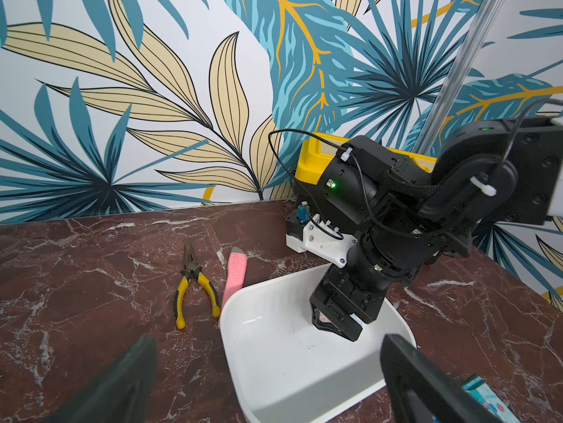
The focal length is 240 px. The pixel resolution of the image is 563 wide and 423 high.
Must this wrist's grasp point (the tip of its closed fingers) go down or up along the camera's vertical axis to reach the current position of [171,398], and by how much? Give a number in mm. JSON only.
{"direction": "down", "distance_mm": 158}

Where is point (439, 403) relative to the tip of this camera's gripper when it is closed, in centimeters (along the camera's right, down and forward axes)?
(4.8, -0.1, -2.8)

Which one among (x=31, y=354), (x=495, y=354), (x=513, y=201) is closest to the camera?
(x=513, y=201)

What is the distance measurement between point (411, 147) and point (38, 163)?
3.200ft

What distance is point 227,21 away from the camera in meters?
0.42

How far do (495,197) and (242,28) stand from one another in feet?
1.54

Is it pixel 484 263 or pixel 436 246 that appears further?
pixel 484 263

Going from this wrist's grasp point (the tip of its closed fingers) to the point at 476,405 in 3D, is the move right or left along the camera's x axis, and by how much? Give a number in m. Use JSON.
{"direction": "right", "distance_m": 0.055}

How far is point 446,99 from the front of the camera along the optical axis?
0.72 metres

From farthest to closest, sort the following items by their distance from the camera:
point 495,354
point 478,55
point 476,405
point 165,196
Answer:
point 478,55 → point 165,196 → point 495,354 → point 476,405

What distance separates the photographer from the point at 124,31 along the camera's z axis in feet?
1.22

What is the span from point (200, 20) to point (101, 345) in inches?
19.77

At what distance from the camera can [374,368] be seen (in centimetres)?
34.3

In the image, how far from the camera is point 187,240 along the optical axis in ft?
1.55

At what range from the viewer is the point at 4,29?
1.035ft

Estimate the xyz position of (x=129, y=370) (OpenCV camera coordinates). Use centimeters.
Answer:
(-4.9, 4.8, 7.4)

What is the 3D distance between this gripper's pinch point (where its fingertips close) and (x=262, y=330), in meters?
0.29

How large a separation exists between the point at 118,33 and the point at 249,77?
23.4 cm

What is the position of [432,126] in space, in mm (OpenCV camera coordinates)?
(471, -249, 770)

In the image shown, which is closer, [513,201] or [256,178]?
[513,201]

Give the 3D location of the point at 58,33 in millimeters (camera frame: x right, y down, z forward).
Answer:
(-341, -255, 340)

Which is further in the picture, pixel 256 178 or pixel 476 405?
pixel 256 178

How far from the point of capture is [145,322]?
13.21 inches

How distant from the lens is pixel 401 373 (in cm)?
8.4

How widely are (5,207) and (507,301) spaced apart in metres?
1.01

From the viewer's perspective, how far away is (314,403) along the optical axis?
299 millimetres

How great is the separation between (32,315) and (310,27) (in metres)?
0.67
